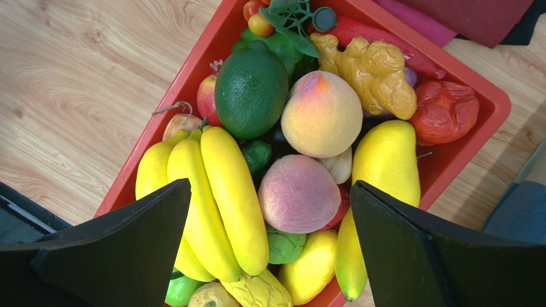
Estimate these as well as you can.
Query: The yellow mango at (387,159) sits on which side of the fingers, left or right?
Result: Right.
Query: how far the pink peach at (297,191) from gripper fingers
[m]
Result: 0.094 m.
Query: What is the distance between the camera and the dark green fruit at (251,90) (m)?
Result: 0.229 m.
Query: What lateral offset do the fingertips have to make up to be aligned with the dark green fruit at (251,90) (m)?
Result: Left by 0.014 m.
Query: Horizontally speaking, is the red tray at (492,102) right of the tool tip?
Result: Yes.
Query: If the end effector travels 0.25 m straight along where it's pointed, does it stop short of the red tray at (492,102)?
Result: No.
